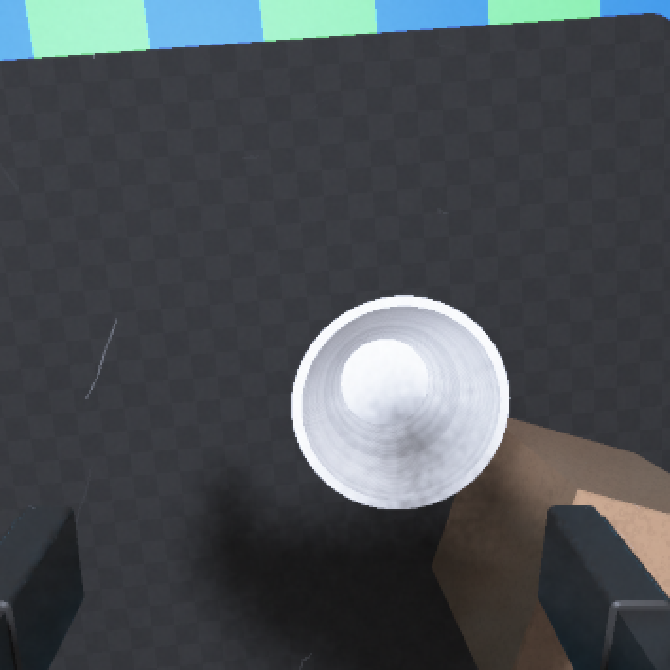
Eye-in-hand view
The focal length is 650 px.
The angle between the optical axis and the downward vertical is 9°.
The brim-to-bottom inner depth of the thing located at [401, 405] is 4cm.
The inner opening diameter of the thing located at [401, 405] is 7cm.
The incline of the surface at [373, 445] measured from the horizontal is 65°.
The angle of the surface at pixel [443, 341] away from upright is 25°.
